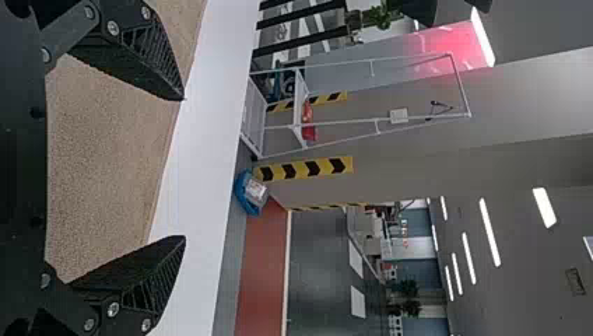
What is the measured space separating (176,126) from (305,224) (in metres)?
3.603

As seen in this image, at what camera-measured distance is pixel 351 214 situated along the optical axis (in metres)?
6.881

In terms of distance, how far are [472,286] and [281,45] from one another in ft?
26.840

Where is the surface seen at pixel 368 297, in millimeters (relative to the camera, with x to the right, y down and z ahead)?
(1879, 3642, 8431)

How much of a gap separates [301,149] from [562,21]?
3.260 m

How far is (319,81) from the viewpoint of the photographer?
261.5 centimetres

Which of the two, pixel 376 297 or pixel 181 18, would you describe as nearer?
pixel 181 18

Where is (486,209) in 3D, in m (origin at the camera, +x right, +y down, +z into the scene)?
(3.539, 0.814, 5.773)

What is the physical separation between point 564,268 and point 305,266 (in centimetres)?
281.5

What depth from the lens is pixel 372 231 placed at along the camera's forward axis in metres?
7.121

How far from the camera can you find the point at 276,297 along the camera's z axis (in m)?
2.760

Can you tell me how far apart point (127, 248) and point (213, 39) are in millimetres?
387

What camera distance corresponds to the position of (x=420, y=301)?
13014 millimetres

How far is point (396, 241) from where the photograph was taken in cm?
1333.1

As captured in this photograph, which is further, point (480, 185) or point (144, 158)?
point (480, 185)

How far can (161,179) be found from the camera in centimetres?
35.2

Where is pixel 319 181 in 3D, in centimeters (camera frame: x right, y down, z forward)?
(14.8, 11.6, 243.8)

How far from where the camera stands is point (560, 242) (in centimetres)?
324.6

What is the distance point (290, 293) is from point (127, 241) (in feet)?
10.041

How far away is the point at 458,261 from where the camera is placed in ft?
29.297

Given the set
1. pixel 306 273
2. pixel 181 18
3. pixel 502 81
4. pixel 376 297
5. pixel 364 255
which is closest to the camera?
pixel 181 18

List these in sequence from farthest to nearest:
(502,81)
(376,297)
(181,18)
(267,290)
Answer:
1. (376,297)
2. (267,290)
3. (502,81)
4. (181,18)

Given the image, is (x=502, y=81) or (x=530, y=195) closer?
(x=502, y=81)
